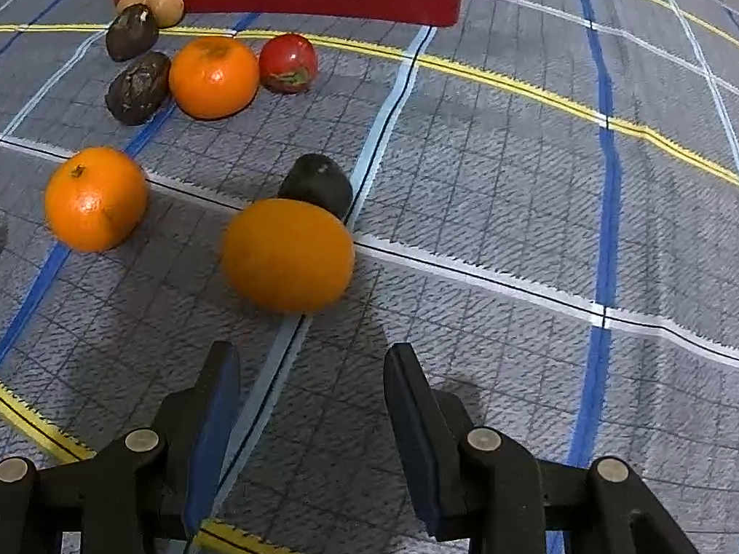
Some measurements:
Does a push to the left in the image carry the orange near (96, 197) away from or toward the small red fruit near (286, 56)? Away from.
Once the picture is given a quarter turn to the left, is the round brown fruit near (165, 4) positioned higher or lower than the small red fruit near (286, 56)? Lower.
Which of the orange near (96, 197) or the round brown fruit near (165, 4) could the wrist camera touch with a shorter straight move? The orange.
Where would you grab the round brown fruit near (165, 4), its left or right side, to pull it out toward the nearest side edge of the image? Left.
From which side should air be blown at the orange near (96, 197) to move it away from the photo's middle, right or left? Right.
